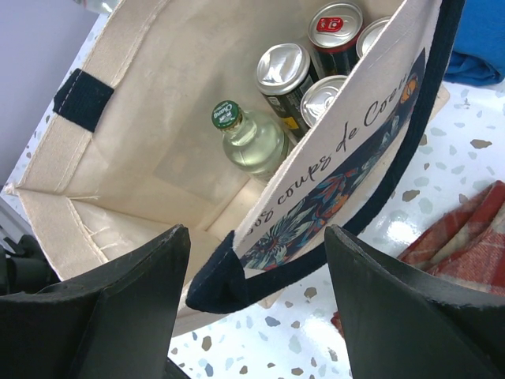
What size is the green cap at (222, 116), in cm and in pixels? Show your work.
Physical size ≈ 2.7 cm
Opposite edges: (213, 123), (238, 106)
Apparent size = √((238 - 213)² + (123 - 106)²) = 30 px
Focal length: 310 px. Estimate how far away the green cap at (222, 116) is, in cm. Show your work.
Distance from the camera = focal length · physical size / apparent size = 310 · 2.7 / 30 = 27.9 cm
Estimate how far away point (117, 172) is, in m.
0.270
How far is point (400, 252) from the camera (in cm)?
34.6
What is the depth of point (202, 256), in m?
0.341
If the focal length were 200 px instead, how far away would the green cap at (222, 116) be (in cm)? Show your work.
Distance from the camera = focal length · physical size / apparent size = 200 · 2.7 / 30 = 18.0 cm
